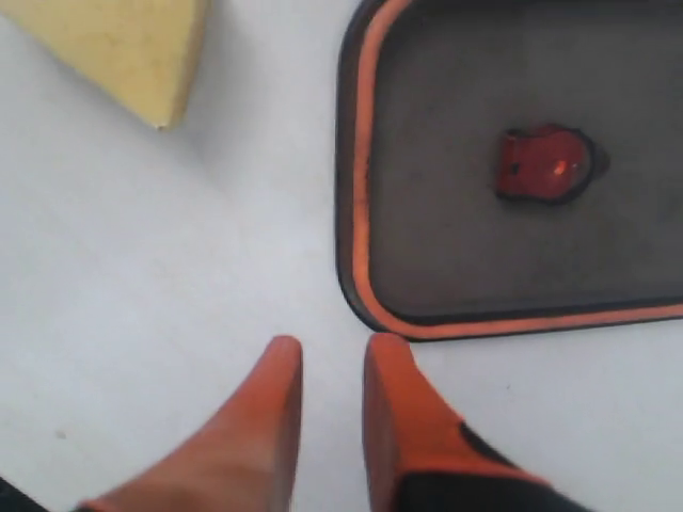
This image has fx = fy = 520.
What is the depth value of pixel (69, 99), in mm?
180
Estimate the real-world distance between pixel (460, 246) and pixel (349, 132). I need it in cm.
7.3
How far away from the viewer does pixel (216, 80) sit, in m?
0.187
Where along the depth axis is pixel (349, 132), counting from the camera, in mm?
192
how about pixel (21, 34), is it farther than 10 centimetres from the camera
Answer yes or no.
yes
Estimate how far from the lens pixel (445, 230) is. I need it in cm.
22.3
